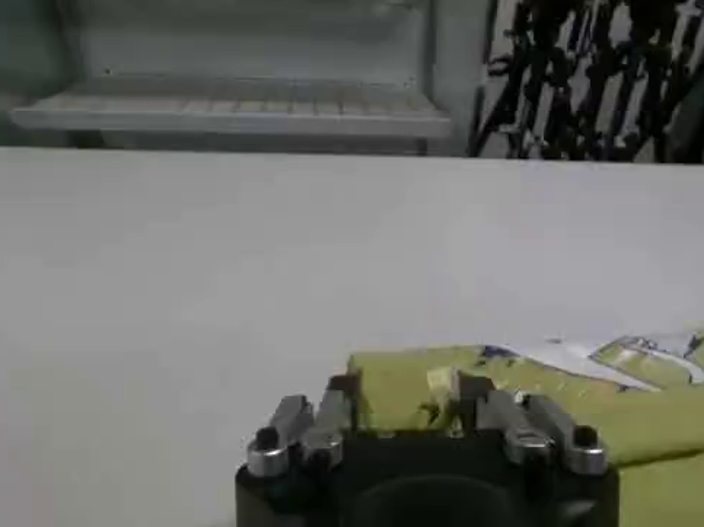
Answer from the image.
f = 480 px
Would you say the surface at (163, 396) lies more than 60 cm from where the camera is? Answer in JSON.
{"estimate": false}
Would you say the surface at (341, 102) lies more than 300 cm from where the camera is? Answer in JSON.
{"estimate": false}
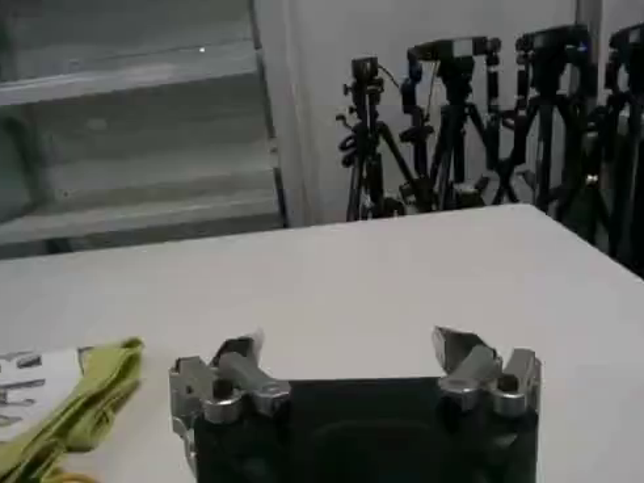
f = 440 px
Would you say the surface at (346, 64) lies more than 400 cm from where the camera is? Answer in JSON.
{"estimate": false}
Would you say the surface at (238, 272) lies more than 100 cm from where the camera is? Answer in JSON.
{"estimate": false}
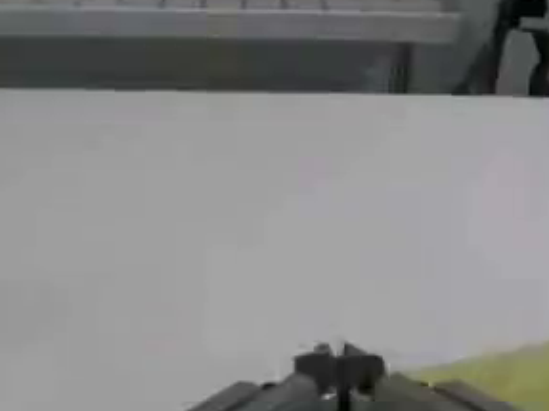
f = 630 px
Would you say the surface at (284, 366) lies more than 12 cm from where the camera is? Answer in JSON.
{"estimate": true}
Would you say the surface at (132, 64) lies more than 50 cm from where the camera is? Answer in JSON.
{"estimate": true}
